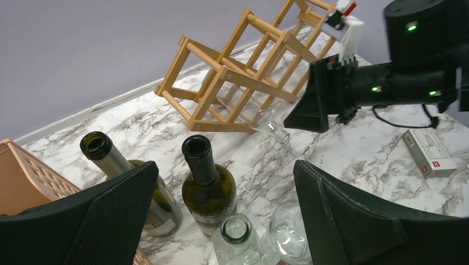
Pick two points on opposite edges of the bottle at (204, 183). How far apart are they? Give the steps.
Physical size ~ 6.7 cm
Endpoints: (182, 197), (227, 170)
Size in pixels = sqrt((227 - 182)**2 + (197 - 170)**2) = 52 px
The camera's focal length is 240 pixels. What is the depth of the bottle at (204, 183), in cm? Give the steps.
Depth = focal length * physical size / size in pixels = 240 * 6.7 / 52 = 30.9 cm
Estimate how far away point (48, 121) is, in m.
0.627
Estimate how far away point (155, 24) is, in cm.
60.5
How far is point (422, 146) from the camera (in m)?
0.535
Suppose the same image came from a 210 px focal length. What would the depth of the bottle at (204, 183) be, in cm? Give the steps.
Depth = focal length * physical size / size in pixels = 210 * 6.7 / 52 = 27.1 cm
